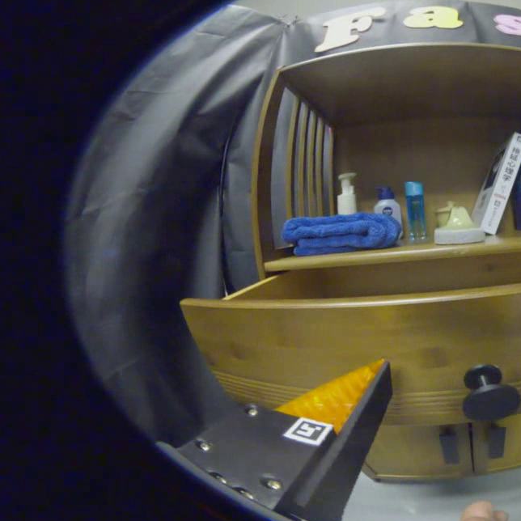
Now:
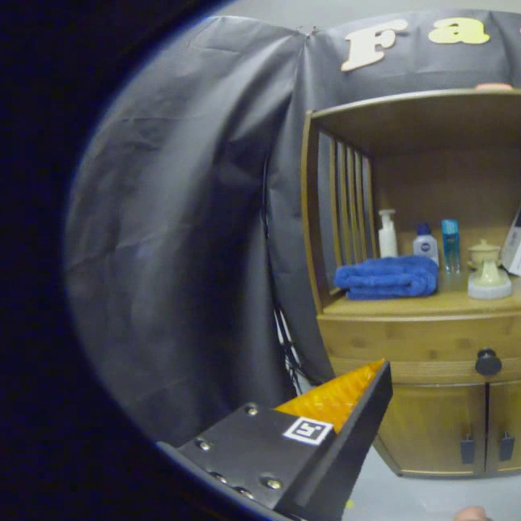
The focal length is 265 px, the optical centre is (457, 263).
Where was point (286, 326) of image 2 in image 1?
hidden
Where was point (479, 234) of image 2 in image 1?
[446, 198]
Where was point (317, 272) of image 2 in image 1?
[262, 218]
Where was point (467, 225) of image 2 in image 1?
[433, 190]
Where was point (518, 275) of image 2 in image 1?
[491, 233]
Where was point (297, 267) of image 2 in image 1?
[251, 243]
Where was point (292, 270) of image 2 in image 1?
[246, 247]
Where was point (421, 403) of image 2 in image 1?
hidden
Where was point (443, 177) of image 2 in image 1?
[407, 144]
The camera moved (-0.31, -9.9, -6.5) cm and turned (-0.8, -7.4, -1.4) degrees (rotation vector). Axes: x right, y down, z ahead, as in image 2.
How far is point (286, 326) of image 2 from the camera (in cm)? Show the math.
Same point in image 1: hidden, so can't triangulate
Estimated depth ≈ 78.5 cm
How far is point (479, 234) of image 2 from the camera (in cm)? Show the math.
Same point in image 1: (446, 198)
Lens distortion: too large to triangulate
Estimated depth ≈ 73.4 cm
